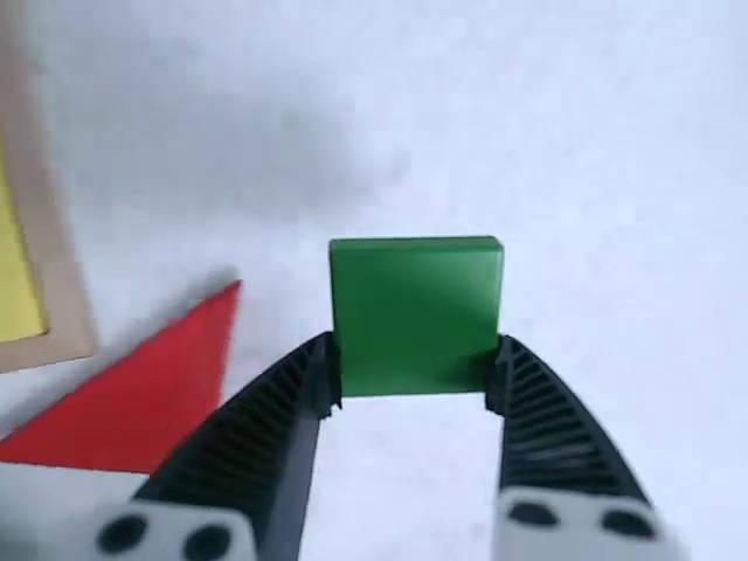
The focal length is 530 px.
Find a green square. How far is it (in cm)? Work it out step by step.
Location: (415, 313)
Endpoints: (334, 317), (496, 315)
Size in the image = √((496 − 334)² + (317 − 315)²) = 162 px
True size ≈ 3.7 cm
Depth = focal length × true size / size in the image = 530 × 3.7 / 162 = 12.1 cm
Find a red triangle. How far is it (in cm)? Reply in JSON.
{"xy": [142, 374], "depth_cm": 16.1}
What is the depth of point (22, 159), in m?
0.148
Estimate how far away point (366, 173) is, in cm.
17.1
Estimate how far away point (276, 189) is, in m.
0.167
